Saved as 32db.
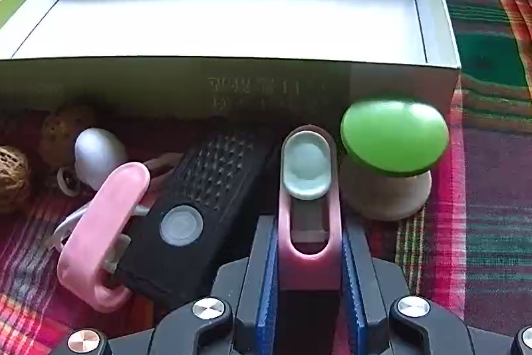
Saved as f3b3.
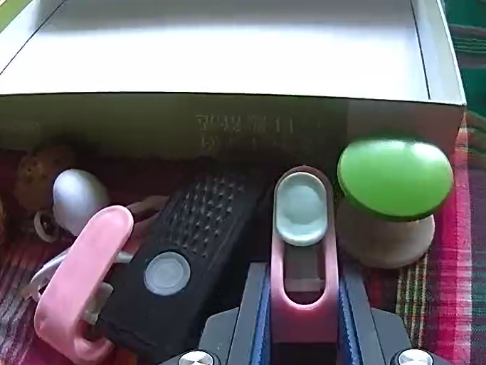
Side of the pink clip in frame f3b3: left.
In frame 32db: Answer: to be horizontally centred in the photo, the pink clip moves right.
